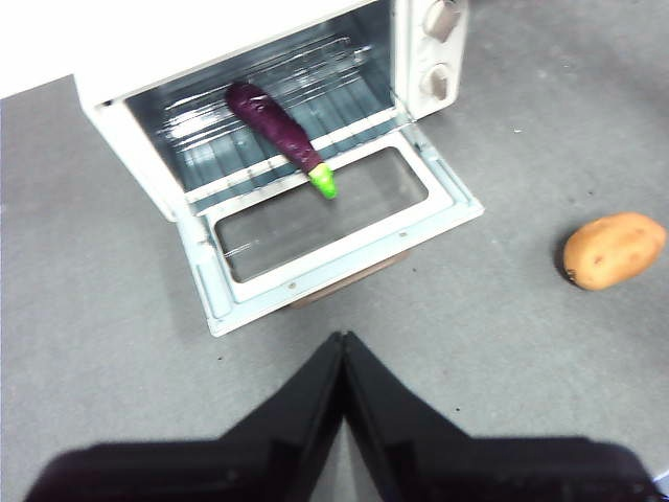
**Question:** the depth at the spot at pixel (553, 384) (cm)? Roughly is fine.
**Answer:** Approximately 43 centimetres.

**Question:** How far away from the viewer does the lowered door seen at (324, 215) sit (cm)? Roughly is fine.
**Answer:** Approximately 55 centimetres.

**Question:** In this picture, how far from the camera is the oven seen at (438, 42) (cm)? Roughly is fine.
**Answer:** Approximately 48 centimetres.

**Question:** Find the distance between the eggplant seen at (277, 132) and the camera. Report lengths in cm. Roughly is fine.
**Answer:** Approximately 46 centimetres.

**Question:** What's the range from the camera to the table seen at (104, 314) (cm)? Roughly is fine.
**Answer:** Approximately 52 centimetres.

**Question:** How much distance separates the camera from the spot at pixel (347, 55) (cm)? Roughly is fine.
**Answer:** Approximately 61 centimetres.

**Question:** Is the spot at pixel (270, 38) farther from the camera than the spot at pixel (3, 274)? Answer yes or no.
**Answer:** No.

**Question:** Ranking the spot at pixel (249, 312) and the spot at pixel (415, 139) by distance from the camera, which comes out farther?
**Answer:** The spot at pixel (415, 139).

